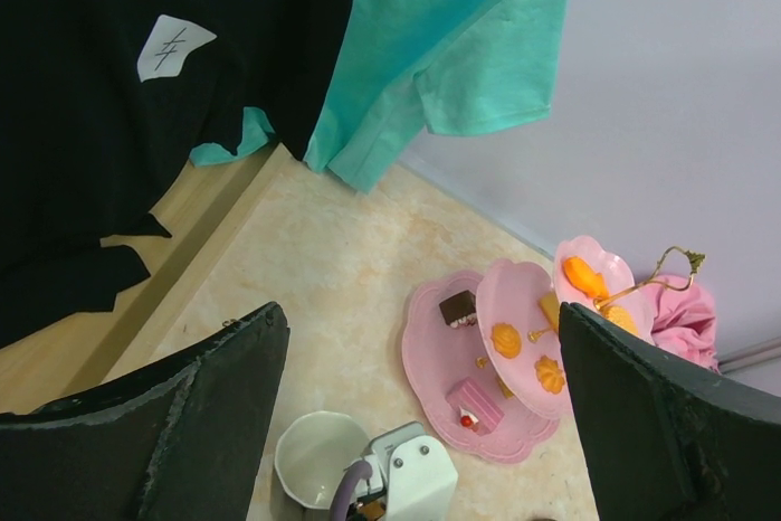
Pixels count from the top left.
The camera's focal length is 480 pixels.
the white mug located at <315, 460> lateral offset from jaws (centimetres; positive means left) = 9.9
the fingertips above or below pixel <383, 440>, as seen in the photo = above
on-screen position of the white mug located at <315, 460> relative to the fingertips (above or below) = below
